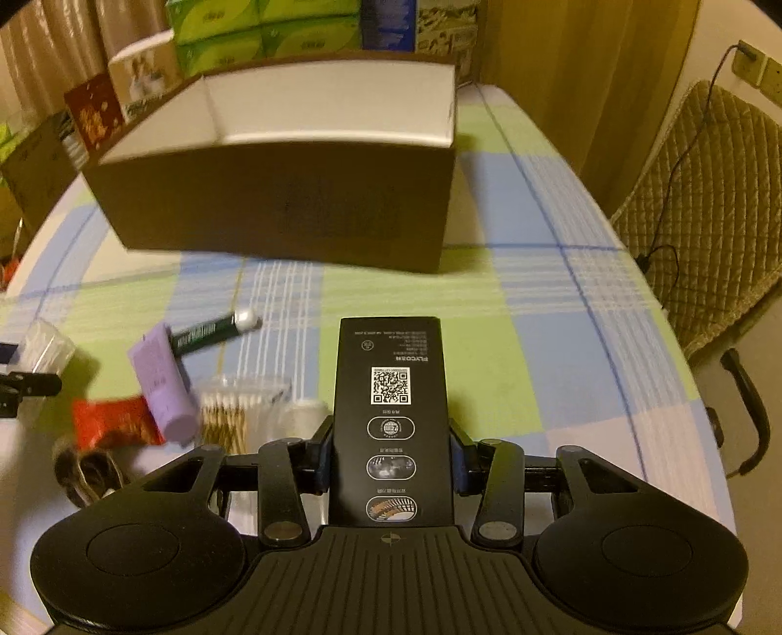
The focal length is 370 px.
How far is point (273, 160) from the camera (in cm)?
20.1
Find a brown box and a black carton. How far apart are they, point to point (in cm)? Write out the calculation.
Brown box: at (308, 159), depth ≈ 20.5 cm
Black carton: at (392, 451), depth ≈ 11.1 cm
Gap across the image ≈ 15.6 cm
Depth gap = 20.5 - 11.1 = 9.4 cm
Distance = √(gap across the image² + depth gap²) = √(15.6² + 9.4²) = 18.2 cm
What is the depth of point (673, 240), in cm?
63.2
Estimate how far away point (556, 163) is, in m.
0.39
